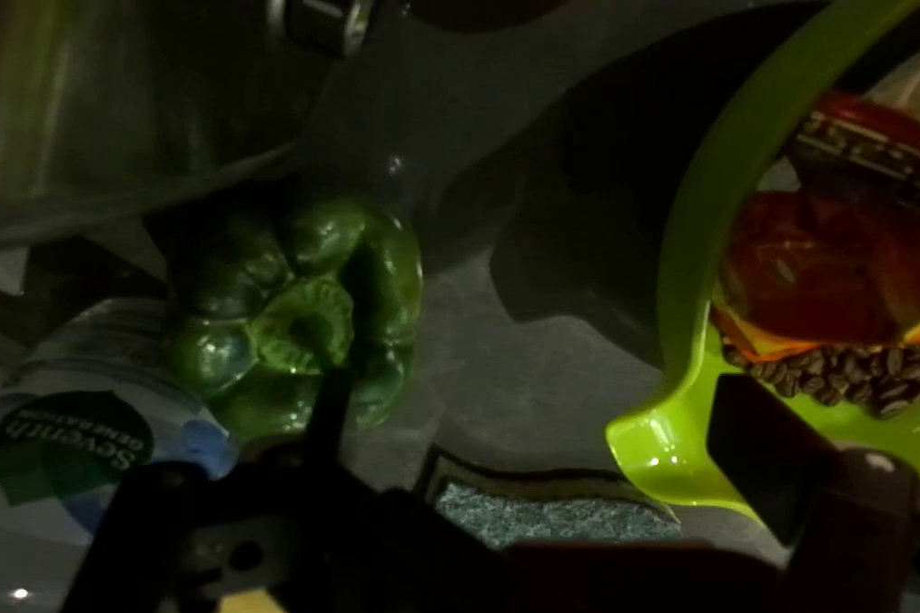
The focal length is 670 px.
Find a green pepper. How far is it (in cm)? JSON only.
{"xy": [293, 269], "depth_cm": 18.5}
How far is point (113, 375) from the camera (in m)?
0.209
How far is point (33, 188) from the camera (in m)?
0.089
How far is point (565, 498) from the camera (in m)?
0.295
